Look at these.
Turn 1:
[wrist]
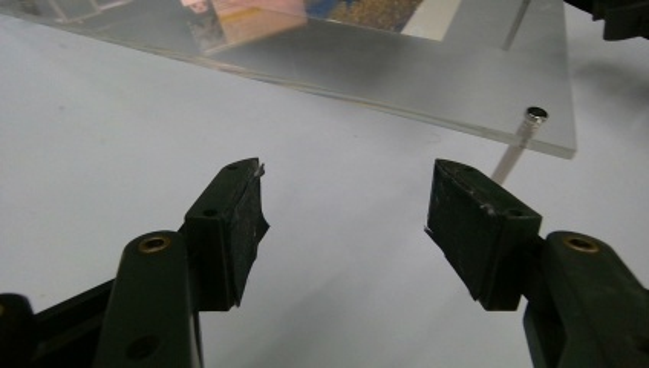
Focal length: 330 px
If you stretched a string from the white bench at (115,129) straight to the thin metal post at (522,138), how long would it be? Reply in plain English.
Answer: The white bench at (115,129) and the thin metal post at (522,138) sit about 19.7 centimeters from each other.
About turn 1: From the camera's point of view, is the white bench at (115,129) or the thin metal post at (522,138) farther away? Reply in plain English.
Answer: Of the thin metal post at (522,138) and the white bench at (115,129), the more distant from the viewpoint is the white bench.
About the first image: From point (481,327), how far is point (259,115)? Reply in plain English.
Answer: From point (481,327) to point (259,115) it is 16.0 centimeters.
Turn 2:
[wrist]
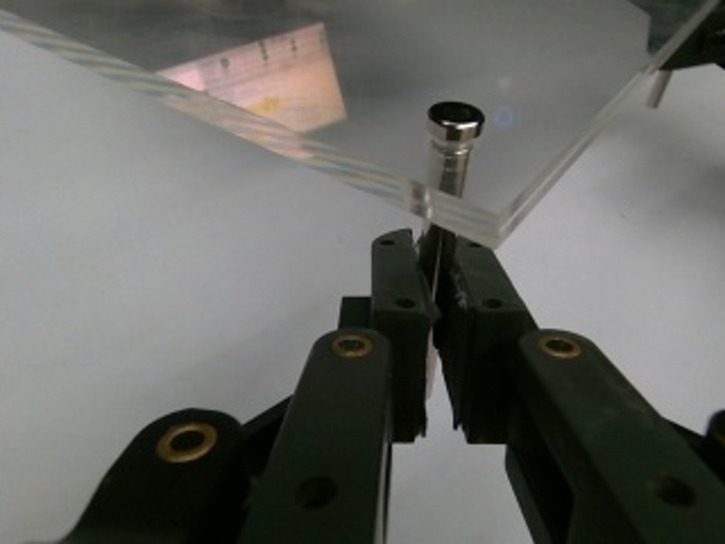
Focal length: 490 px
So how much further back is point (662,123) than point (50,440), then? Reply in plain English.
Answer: The distance from the camera to point (662,123) minus the distance to point (50,440) comes out to 19.0 centimeters.
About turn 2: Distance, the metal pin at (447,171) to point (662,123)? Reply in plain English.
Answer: The estimated distance from point (662,123) to the metal pin at (447,171) is 30.6 centimeters.
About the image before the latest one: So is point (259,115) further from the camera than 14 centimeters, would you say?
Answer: yep
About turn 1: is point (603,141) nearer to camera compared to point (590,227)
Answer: nope
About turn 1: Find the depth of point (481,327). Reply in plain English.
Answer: Point (481,327) is at a depth of 14.3 centimeters.
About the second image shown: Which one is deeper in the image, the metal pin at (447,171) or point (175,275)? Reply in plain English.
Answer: Of point (175,275) and the metal pin at (447,171), the more distant from the viewpoint is point (175,275).
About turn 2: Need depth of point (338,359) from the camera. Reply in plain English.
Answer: The camera is separated from point (338,359) by 6.8 centimeters.
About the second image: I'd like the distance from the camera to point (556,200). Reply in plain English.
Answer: Point (556,200) is at a depth of 23.2 centimeters.
